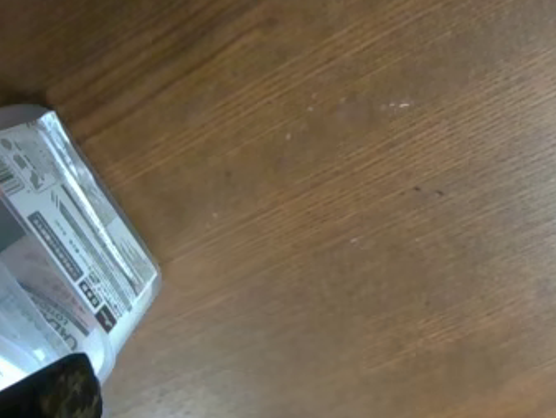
Looking at this photo, what's the depth of the spot at pixel [302, 197]?
26 centimetres

Can you tell how far the spot at pixel [177, 233] is from the camera?
28 centimetres

How far would I have to move to get from the spot at pixel [302, 197] to the spot at pixel [106, 43] in a straight line?
11 centimetres

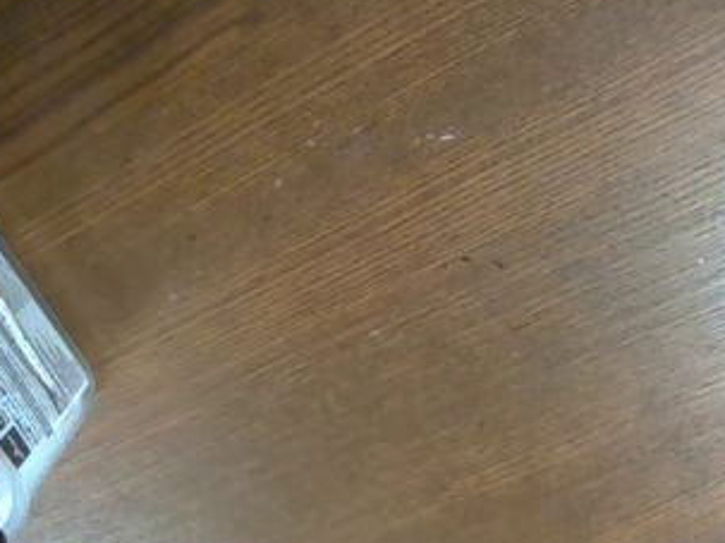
Looking at this photo, what's the depth of the spot at pixel [154, 238]?
26 centimetres

Can you tell how far the spot at pixel [640, 44] is from the camera?
23 centimetres

How far would I have to move to get from the spot at pixel [154, 238] to the spot at pixel [403, 75] in a straight line?
10 centimetres

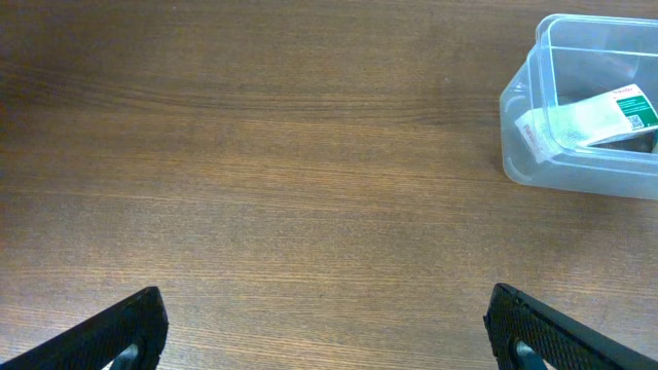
Looking at this photo, what's the depth of the spot at pixel [222, 156]?
35 centimetres

Can you tell how far the spot at pixel [447, 193] is from the camera?
34 centimetres

How far would I have to move to get from the spot at pixel [556, 175] to the spot at pixel [389, 154] in a straight line?
16 centimetres

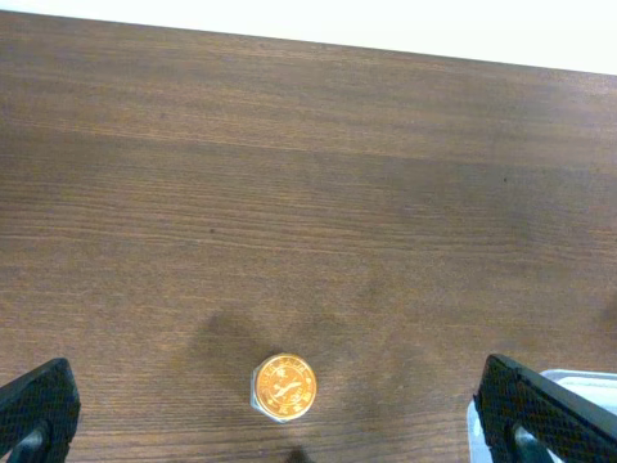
Looking at this photo, what's the depth of the spot at pixel [199, 310]?
33 centimetres

Can you tell how far the spot at pixel [446, 408] is from the camera?
33 centimetres

How far would I have to move to get from the spot at pixel [199, 310] to the spot at pixel [112, 52] in a straight line?
29 centimetres

